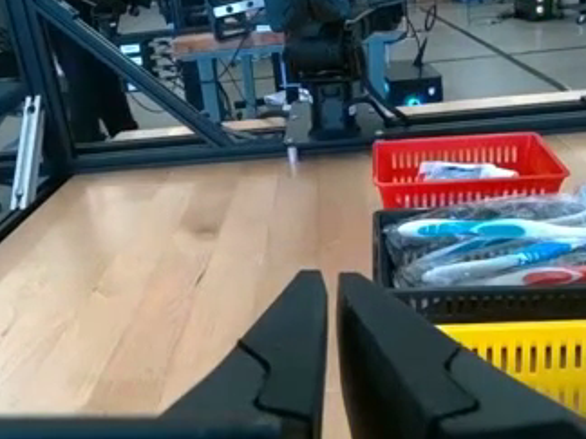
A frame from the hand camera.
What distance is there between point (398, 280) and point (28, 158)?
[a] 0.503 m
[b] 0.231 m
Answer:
a
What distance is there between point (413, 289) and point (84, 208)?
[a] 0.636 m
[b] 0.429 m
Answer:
b
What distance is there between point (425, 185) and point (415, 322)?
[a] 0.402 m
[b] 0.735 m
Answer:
a
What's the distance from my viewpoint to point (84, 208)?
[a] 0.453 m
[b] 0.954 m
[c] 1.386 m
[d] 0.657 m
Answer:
d
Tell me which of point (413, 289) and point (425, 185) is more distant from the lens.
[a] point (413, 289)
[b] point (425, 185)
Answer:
b
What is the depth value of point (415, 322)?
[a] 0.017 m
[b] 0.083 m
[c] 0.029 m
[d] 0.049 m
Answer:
b
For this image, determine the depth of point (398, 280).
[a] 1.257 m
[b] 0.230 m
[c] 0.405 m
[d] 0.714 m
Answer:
c
